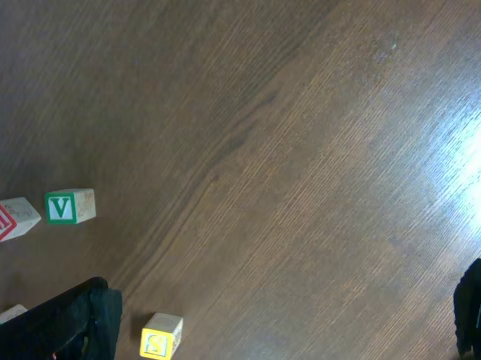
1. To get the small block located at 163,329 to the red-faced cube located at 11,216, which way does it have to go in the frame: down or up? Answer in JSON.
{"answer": "up"}
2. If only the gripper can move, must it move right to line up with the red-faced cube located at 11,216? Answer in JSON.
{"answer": false}
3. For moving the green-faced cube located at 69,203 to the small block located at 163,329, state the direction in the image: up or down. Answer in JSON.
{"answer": "down"}
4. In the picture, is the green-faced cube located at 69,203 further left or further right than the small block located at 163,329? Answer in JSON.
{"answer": "left"}
